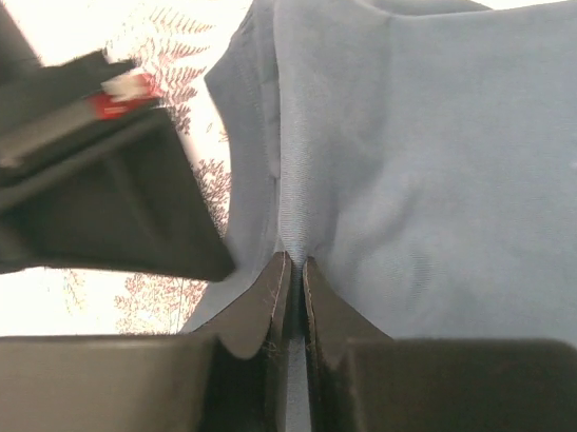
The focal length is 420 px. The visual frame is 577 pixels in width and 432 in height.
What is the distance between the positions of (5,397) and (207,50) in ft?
0.787

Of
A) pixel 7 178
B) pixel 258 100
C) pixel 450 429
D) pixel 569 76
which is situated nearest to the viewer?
pixel 450 429

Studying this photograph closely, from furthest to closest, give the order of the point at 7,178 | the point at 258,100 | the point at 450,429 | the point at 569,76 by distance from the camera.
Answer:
the point at 258,100
the point at 569,76
the point at 7,178
the point at 450,429

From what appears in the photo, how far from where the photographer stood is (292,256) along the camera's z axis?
0.158 metres

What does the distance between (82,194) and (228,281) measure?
0.107 meters

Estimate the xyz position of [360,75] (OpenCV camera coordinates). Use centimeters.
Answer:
(3.3, -6.5, 19.0)

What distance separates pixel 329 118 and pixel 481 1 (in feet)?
0.341

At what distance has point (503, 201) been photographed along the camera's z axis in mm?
183

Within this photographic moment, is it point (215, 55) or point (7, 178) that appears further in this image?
point (215, 55)

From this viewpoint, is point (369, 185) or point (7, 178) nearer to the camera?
point (7, 178)

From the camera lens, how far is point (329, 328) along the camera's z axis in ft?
0.267

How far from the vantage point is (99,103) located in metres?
0.124

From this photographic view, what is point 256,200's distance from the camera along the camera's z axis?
0.233 metres

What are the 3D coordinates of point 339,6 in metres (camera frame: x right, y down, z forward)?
(0.025, -0.102, 0.198)

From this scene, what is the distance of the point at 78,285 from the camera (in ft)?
0.845

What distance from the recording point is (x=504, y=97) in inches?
7.26

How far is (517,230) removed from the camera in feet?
0.589

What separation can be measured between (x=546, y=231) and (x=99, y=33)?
27.6cm

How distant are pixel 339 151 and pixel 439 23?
78 millimetres

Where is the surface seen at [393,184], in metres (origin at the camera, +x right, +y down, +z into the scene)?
(0.049, -0.014, 0.189)

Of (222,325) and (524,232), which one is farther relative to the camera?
(524,232)

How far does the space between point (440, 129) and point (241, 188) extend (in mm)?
110

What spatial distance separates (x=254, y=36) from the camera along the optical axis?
0.765 ft
